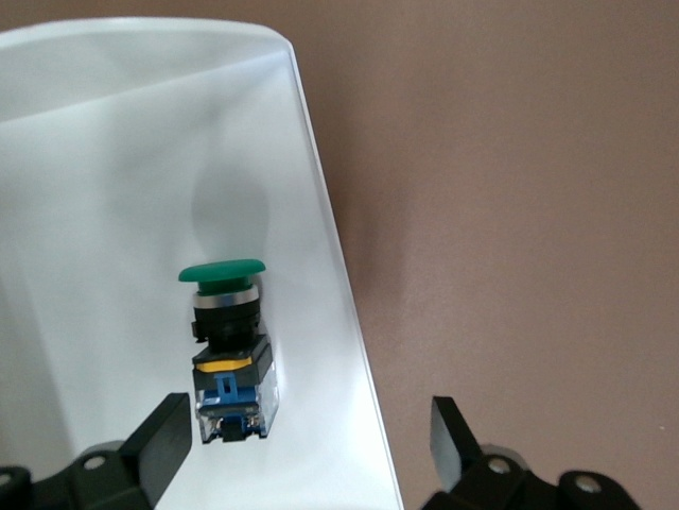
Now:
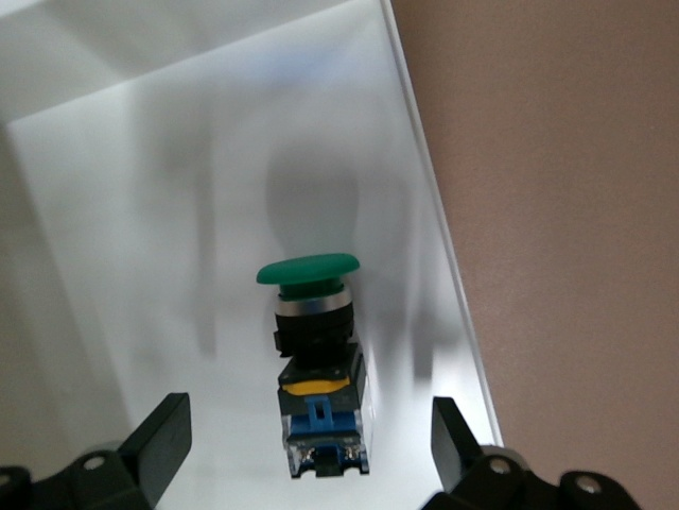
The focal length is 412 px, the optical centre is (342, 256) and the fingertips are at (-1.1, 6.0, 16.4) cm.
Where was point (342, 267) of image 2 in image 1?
[250, 269]
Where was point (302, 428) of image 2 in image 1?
[213, 401]
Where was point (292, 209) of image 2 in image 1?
[213, 220]
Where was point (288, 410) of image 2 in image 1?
[201, 386]
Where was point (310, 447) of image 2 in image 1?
[219, 417]
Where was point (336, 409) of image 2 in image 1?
[240, 384]
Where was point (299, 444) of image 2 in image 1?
[209, 414]
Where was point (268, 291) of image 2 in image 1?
[188, 288]
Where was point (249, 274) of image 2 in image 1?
[173, 273]
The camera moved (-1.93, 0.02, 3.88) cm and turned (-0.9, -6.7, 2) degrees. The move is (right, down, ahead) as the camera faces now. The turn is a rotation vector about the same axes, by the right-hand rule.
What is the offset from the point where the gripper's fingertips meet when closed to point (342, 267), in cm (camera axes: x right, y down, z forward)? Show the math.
Same point in image 1: (250, 269)
Lens distortion: small
Without the rotation = (250, 269) rotated by (0.9, 6.7, -2) degrees = (300, 265)
Parallax in x = 300 - 342 = -42 px
Pixels from centre = 300 - 342 = -42 px
Depth = (focal length · move right - pixels from centre · move ahead) / parallax = (412 · (-1.93) - (-42) · 3.88) / (-42) = (-795.16 - (-162.96)) / (-42) = -632.2 / (-42) = 15.1 cm
Right of the camera = (x - centre x) · depth / focal length = (342 - 342) · 15.1 / 412 = 0.0 cm
Down from the camera = (y - centre y) · depth / focal length = (267 - 256) · 15.1 / 412 = 0.4 cm
Offset = (right, down, depth) - fingertips = (0.0, 0.4, 15.1) - (-1.1, 6.0, 16.4) = (1.1, -5.6, -1.3) cm
Between the fingers? no
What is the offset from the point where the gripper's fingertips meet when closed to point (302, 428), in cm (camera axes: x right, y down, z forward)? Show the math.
Same point in image 1: (213, 401)
Lens distortion: small
Without the rotation = (213, 401) rotated by (0.9, 6.7, -2) degrees = (270, 393)
Parallax in y = 393 - 428 = -35 px
Pixels from centre = 393 - 256 = 137 px
Depth = (focal length · move down - pixels from centre · move ahead) / parallax = (412 · 0.02 - 137 · 3.88) / (-35) = (8.24 - 531.56) / (-35) = -523.32 / (-35) = 15.0 cm
Right of the camera = (x - centre x) · depth / focal length = (302 - 342) · 15.0 / 412 = -1.5 cm
Down from the camera = (y - centre y) · depth / focal length = (428 - 256) · 15.0 / 412 = 6.3 cm
Offset = (right, down, depth) - fingertips = (-1.5, 6.3, 15.0) - (-1.1, 6.0, 16.4) = (-0.4, 0.3, -1.4) cm
Between the fingers? yes
